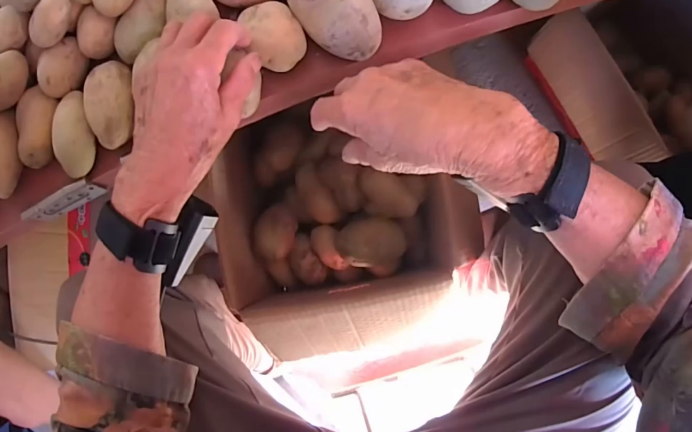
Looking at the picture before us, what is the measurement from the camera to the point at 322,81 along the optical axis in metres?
0.364

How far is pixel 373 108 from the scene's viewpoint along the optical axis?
255mm

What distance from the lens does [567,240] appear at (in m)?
0.239

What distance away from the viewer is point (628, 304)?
0.226 m

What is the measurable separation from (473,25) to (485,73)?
17.70 inches

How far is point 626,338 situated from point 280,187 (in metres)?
0.517

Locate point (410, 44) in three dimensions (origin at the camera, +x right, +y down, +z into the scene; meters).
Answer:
(0.052, -0.146, 0.348)

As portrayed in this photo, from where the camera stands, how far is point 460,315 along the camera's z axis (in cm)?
69.2

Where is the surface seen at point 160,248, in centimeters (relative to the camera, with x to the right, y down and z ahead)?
(-12.3, 2.4, 26.8)

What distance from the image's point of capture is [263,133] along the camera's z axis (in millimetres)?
604

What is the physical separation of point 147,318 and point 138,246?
5.0 centimetres

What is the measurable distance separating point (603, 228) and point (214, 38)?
0.275m

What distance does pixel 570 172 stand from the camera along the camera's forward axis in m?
0.218

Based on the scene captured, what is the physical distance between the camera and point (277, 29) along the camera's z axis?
1.034 ft

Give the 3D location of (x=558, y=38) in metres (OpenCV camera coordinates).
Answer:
(0.308, -0.261, 0.547)

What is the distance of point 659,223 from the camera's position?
0.218m
